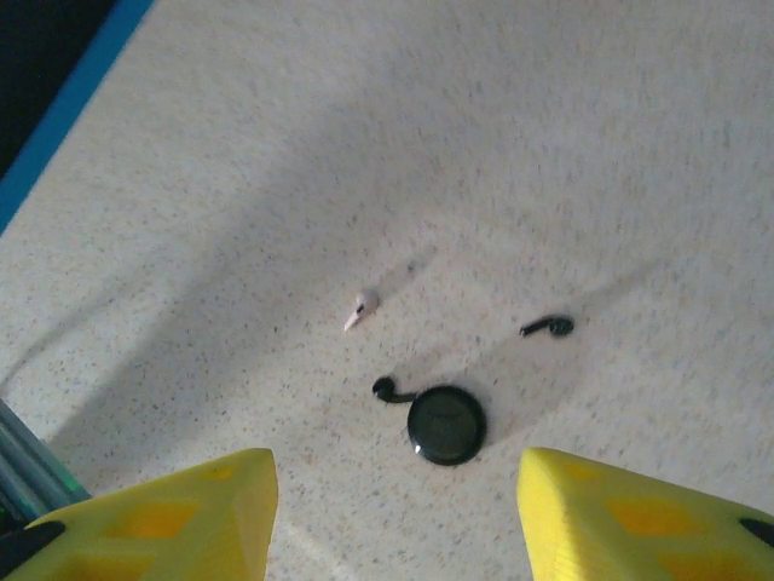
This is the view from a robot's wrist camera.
Input: If I pad the canvas so the earbud at x=560, y=326 ends up centred, which side needs the extra padding, right or left?
Output: Right.
Input: If something struck the earbud at x=560, y=326 on its left as seen in the photo, would the earbud at x=560, y=326 move toward the edge or the middle of the frame?
Output: The edge.
Input: If you read the image row by row starting at the top edge, which of the earbud at x=560, y=326 or the small black disc at x=448, y=418 comes up first?
Output: The earbud.
